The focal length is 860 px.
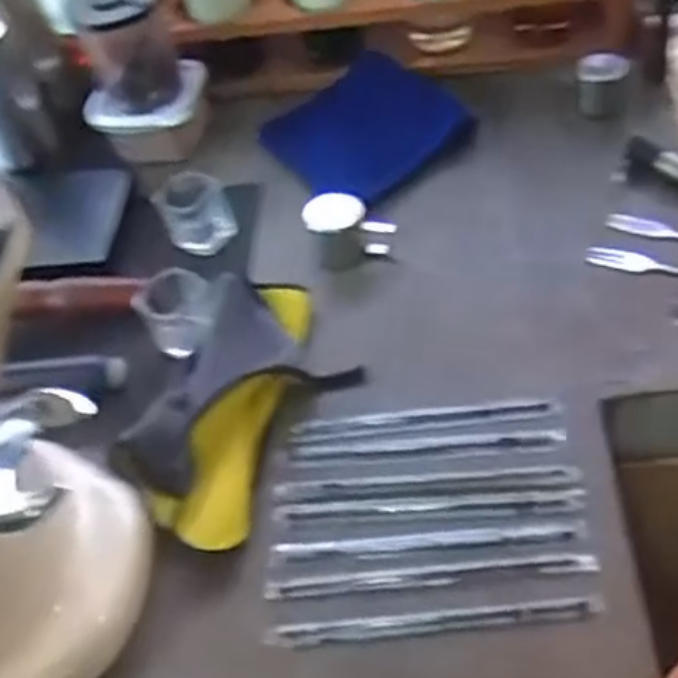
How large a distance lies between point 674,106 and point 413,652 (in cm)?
60.8

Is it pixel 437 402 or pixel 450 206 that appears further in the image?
pixel 450 206

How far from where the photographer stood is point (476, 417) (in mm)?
654

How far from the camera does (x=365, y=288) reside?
0.76m

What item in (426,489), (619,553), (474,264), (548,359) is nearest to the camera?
(619,553)

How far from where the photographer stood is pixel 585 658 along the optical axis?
0.54 m

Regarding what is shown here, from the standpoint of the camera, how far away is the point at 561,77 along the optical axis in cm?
86.7

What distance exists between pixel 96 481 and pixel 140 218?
0.35 metres

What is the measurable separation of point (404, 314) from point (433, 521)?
18.6cm

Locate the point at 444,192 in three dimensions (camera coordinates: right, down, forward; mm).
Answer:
(101, -140, 804)

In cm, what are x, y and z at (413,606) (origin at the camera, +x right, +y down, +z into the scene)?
(5.0, 17.1, 58.0)

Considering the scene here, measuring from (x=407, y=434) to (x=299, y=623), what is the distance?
151 millimetres

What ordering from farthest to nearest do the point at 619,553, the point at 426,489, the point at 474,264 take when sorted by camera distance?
the point at 474,264 → the point at 426,489 → the point at 619,553

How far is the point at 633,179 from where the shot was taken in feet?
2.55

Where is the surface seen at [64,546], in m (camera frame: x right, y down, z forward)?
(-0.178, 0.134, 0.613)

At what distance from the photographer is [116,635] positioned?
23.59 inches

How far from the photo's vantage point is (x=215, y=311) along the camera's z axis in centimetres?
73.2

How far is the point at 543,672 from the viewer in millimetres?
537

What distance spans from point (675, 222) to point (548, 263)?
12.0 cm

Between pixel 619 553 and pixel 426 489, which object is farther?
pixel 426 489

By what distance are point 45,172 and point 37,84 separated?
3.51 inches

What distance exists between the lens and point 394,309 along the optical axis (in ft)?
2.39

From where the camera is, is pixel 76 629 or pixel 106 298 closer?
pixel 76 629
